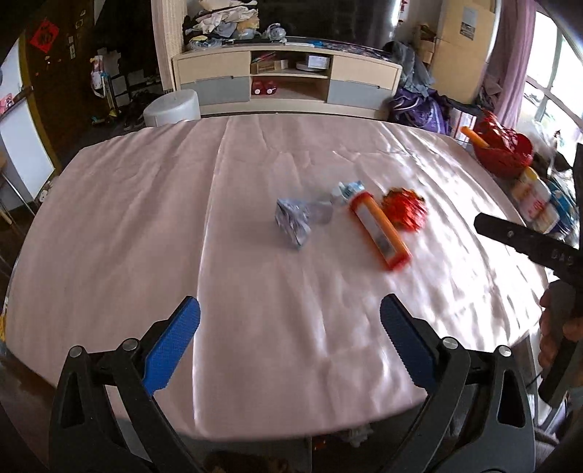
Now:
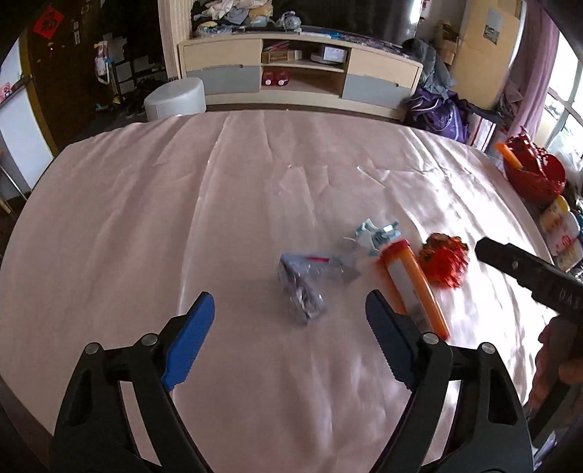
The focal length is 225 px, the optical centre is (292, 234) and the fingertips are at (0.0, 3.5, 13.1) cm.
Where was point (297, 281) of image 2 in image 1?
[289, 216]
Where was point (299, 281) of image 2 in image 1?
[291, 216]
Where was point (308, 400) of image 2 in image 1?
[303, 305]
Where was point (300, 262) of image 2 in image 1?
[291, 204]
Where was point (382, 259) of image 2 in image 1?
[351, 206]
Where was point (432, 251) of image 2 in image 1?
[391, 200]
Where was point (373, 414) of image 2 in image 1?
[357, 320]
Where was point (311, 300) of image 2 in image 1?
[300, 228]
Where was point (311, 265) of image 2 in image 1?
[299, 206]
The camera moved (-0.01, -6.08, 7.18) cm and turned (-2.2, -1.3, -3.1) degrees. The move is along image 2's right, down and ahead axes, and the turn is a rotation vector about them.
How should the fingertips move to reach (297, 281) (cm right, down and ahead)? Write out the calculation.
Match in image 1: (289, 216)
Lens distortion: small
With the camera's turn undone = (289, 216) rotated by (2.2, 1.3, 3.1) degrees = (295, 207)
Disparity in y = 207 - 281 = -74 px
Pixels from centre = 207 - 234 = -27 px
Depth = (focal length * move down - pixels from centre * move ahead) / disparity = (225 * (-6.08) - (-27) * 7.18) / (-74) = (-1368 - (-193.86)) / (-74) = -1174.14 / (-74) = 15.9 cm
Right of the camera = (x - centre x) * depth / focal length = (297 - 292) * 15.9 / 225 = 0.4 cm
Down from the camera = (y - centre y) * depth / focal length = (281 - 234) * 15.9 / 225 = 3.3 cm
Offset = (right, down, depth) - fingertips = (0.4, 3.3, 15.9) - (0.0, 3.5, 13.1) = (0.4, -0.2, 2.8) cm
Between the fingers? no
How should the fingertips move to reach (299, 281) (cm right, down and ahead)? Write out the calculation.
Match in image 1: (291, 216)
Lens distortion: small
With the camera's turn undone = (291, 216) rotated by (2.2, 1.3, 3.1) degrees = (297, 207)
Disparity in y = 207 - 281 = -74 px
Pixels from centre = 207 - 234 = -27 px
Depth = (focal length * move down - pixels from centre * move ahead) / disparity = (225 * (-6.08) - (-27) * 7.18) / (-74) = (-1368 - (-193.86)) / (-74) = -1174.14 / (-74) = 15.9 cm
Right of the camera = (x - centre x) * depth / focal length = (299 - 292) * 15.9 / 225 = 0.5 cm
Down from the camera = (y - centre y) * depth / focal length = (281 - 234) * 15.9 / 225 = 3.3 cm
Offset = (right, down, depth) - fingertips = (0.5, 3.3, 15.9) - (0.0, 3.5, 13.1) = (0.5, -0.2, 2.8) cm
Between the fingers? no
